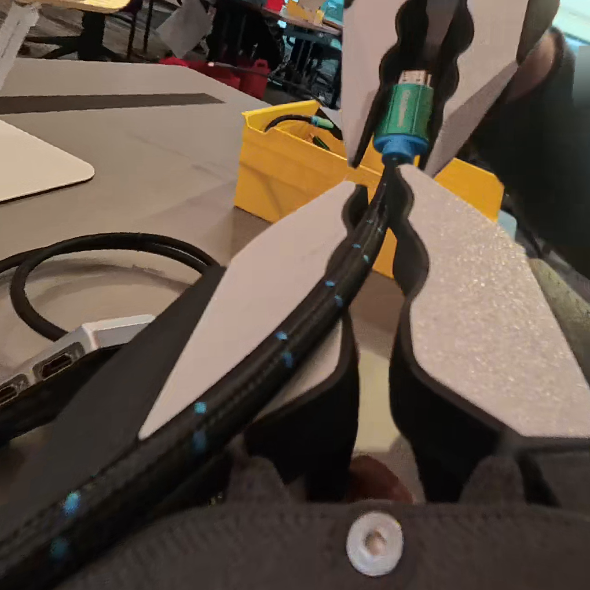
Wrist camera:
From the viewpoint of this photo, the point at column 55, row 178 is 18.0 in away.
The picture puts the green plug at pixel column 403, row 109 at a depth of 5.7 in.
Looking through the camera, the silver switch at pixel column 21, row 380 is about 8.3 in away.
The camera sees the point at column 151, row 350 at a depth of 3.3 in.
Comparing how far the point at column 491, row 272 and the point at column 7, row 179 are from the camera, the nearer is the point at column 491, row 272.
